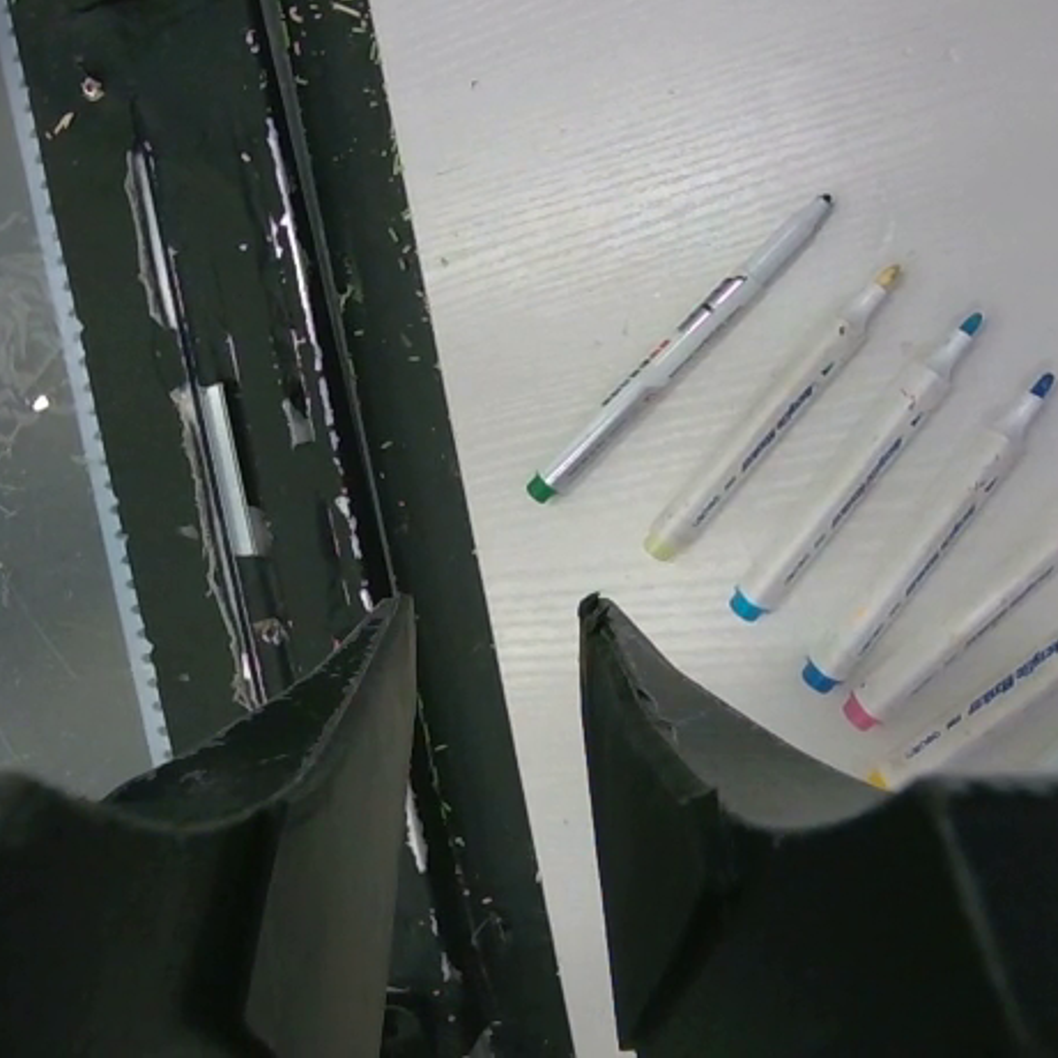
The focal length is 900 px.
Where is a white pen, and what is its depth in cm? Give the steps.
Position in the image: (741, 288)
Endpoints: (533, 496), (830, 198)
Size in the image = √((830 − 533)² + (496 − 198)²) = 421 px
Physical size ≈ 12.9 cm
Distance from the camera = focal length × physical size / size in the image = 900 × 12.9 / 421 = 27.6 cm
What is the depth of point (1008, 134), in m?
0.246
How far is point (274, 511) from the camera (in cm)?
35.4
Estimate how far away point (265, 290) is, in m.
0.344
